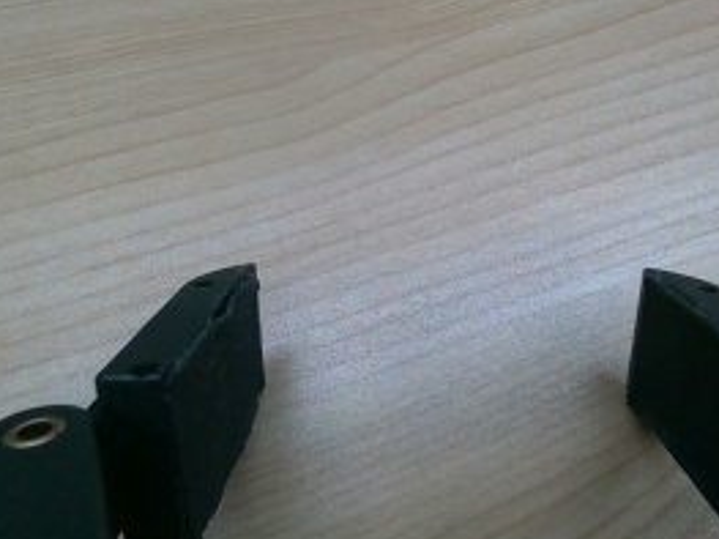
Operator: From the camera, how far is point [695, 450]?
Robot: Looks like 75 millimetres.
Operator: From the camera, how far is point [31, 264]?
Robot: Looks like 122 millimetres.
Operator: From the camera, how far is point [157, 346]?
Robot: Looks like 69 millimetres.
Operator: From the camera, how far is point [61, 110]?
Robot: Looks like 143 millimetres.
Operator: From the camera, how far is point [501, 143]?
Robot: Looks like 133 millimetres.
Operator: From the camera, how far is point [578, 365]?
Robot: Looks like 106 millimetres.
